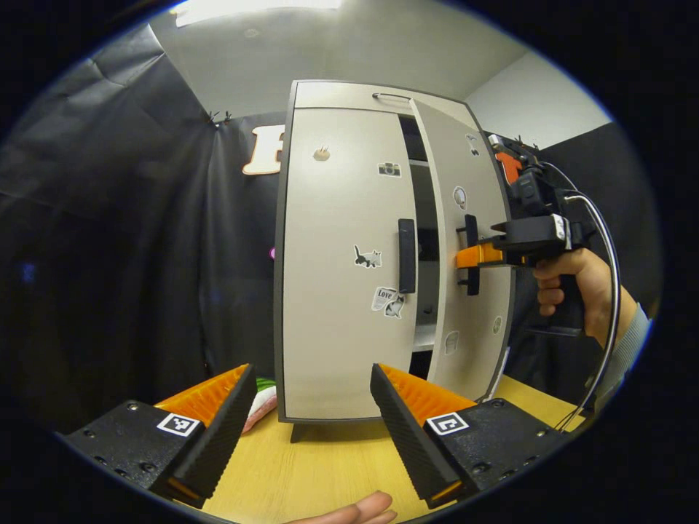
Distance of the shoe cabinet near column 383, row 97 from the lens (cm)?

approx. 47.2 cm

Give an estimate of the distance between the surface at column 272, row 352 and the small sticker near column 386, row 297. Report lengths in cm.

approx. 63.3 cm

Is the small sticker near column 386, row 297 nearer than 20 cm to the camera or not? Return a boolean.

false

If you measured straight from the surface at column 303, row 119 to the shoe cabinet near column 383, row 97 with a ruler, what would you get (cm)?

approx. 23.8 cm

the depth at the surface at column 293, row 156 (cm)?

approx. 42.2 cm

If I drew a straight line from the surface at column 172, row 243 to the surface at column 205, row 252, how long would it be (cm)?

approx. 19.0 cm

